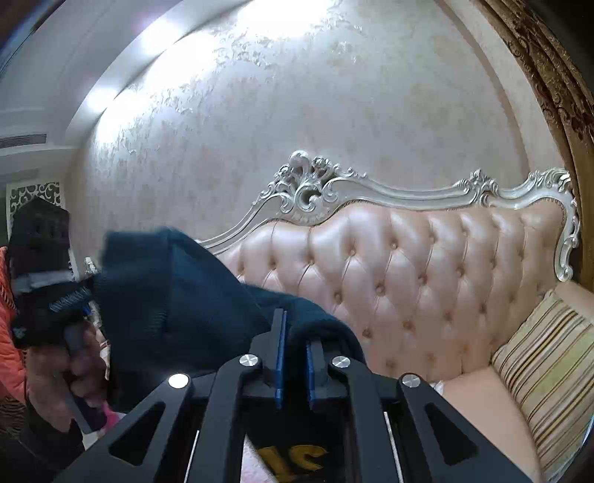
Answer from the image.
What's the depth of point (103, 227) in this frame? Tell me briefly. 1251 millimetres.
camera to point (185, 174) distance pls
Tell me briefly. Somewhere near 1016 millimetres.
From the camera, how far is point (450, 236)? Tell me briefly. That's 584 millimetres.
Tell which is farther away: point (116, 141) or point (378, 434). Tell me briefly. It would be point (116, 141).
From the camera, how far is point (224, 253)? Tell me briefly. Close to 939 millimetres.
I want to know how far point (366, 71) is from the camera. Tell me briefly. The camera is 709 millimetres from point (366, 71).
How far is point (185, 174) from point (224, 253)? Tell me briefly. Just about 477 millimetres.
